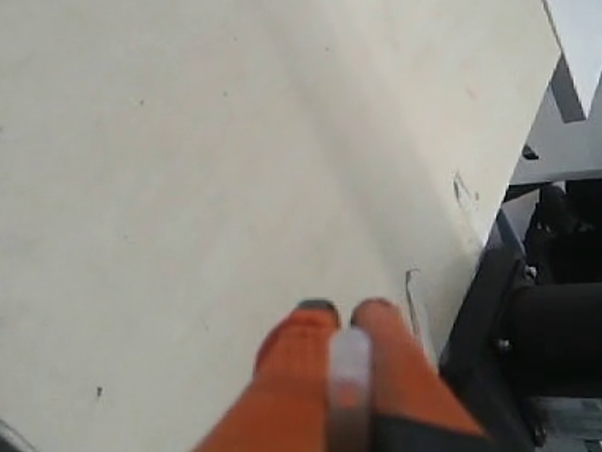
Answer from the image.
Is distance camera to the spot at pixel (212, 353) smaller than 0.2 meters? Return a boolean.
False
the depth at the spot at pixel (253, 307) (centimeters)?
Around 34.2 centimeters.
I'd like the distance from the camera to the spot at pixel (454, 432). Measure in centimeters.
Around 8.2 centimeters.
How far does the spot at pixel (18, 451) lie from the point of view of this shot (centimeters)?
Around 22.9 centimeters.
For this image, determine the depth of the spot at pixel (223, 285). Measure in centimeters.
Around 32.9 centimeters.
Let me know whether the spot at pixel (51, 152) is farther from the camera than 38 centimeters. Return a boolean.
False
